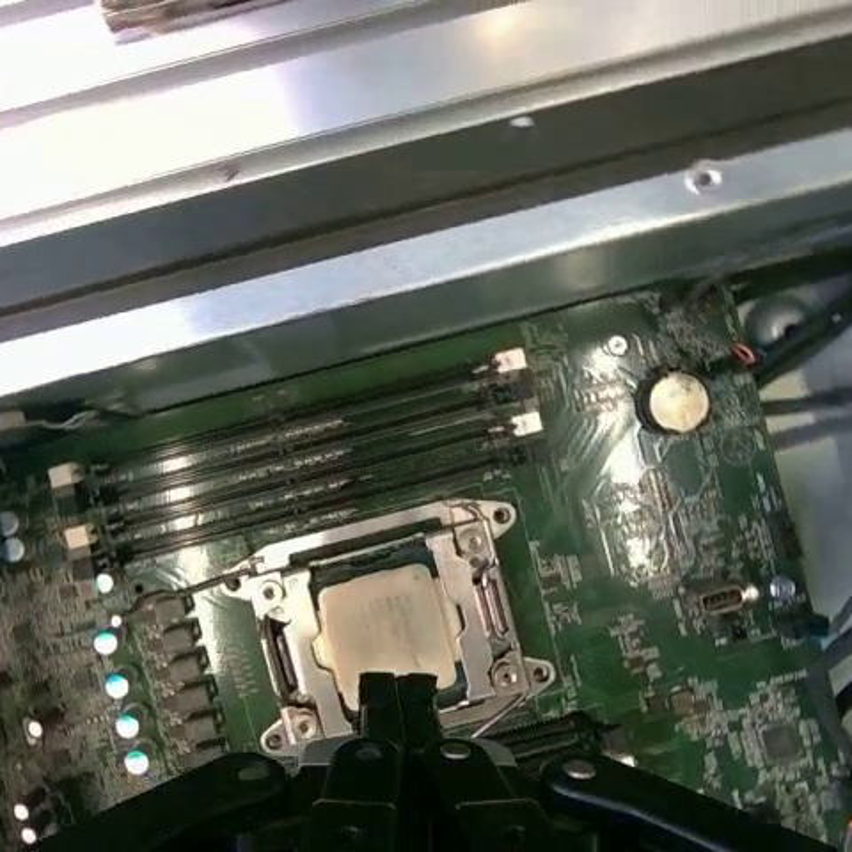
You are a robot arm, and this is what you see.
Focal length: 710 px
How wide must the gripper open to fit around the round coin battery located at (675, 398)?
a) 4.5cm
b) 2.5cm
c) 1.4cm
b) 2.5cm
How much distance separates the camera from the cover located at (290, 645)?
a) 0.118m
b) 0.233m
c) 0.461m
b) 0.233m
